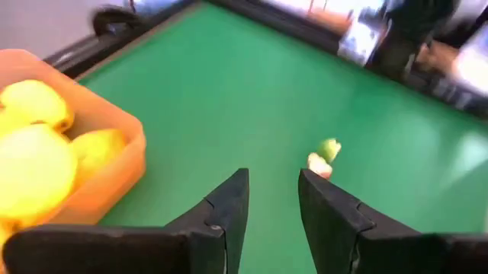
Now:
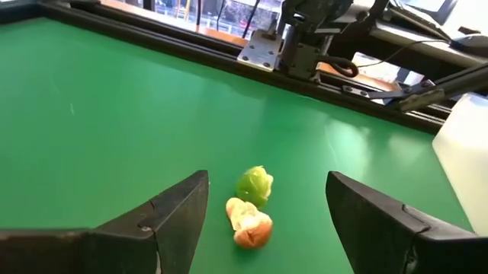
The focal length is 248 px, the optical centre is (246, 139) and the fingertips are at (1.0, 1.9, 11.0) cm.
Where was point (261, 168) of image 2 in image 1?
[333, 139]
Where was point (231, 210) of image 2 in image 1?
[310, 162]
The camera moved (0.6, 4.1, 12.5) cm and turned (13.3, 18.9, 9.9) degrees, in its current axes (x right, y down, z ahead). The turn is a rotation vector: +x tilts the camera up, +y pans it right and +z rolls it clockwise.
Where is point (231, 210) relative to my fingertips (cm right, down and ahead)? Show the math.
Match in image 1: (310, 162)
Lens distortion: small
Corrected for the turn = (310, 162) rotated by (-13.3, -18.9, -9.9) degrees = (236, 216)
Parallax in y = 216 - 210 = 6 px, too small to triangulate
Estimated depth ~ 15.7 cm
Right of the camera = (x - centre x) * depth / focal length = (231 - 246) * 15.7 / 248 = -0.9 cm
Down from the camera = (y - centre y) * depth / focal length = (210 - 139) * 15.7 / 248 = 4.5 cm
Offset = (right, down, depth) - fingertips = (-0.9, 4.5, 15.7) - (1.0, 1.9, 11.0) = (-1.9, 2.6, 4.7) cm
Would closing now pinch that exact spot? no
